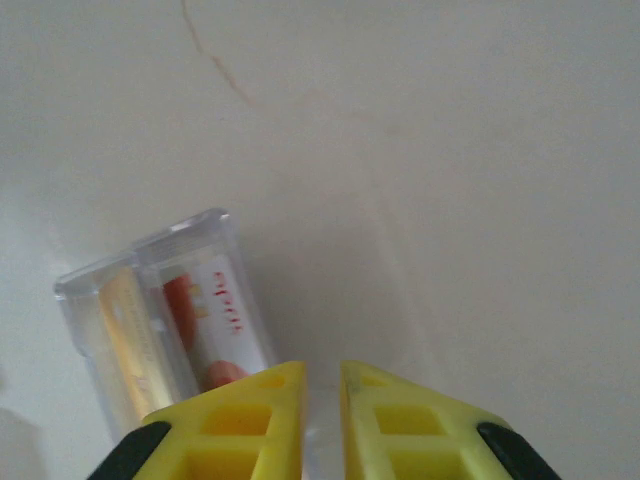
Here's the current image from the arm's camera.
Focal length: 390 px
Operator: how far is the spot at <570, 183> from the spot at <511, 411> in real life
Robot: 9.7 centimetres.
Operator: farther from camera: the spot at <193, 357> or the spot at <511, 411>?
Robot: The spot at <511, 411>.
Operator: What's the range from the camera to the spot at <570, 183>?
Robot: 16.1 centimetres.
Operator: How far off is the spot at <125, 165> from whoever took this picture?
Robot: 17.1 centimetres.
